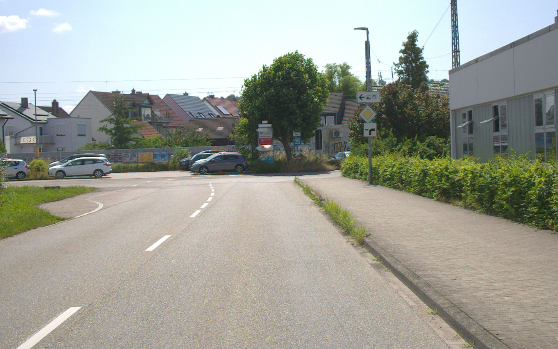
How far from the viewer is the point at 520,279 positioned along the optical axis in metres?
10.8

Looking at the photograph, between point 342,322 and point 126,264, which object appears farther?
point 126,264

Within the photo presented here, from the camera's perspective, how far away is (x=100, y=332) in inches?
343

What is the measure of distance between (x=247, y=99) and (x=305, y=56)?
563 centimetres

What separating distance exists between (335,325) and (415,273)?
321 centimetres

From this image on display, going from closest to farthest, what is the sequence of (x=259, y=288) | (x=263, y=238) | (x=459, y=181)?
(x=259, y=288)
(x=263, y=238)
(x=459, y=181)

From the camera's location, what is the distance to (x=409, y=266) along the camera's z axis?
12732 millimetres

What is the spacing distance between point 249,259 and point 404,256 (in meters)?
2.29

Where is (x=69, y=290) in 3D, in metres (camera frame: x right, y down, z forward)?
(-2.42, 1.38, 11.61)

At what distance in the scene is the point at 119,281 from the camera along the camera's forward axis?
12094 mm

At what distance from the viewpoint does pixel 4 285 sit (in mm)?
12480

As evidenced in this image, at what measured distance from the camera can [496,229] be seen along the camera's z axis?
16649mm

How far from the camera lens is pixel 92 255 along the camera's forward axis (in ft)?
52.4

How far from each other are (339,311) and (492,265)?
313cm

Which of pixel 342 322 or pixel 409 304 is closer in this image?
pixel 342 322

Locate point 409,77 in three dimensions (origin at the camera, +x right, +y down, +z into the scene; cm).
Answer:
(819, -572, 6141)

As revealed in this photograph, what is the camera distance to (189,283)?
38.9 ft

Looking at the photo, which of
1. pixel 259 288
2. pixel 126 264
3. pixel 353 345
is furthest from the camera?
pixel 126 264

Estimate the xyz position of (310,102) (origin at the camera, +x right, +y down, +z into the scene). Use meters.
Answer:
(2.47, -5.03, 74.08)

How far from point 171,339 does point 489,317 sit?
2.73 meters

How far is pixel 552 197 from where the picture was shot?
54.2 feet

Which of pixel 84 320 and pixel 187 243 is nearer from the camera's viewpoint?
pixel 84 320

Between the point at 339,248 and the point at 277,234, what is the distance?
2926mm
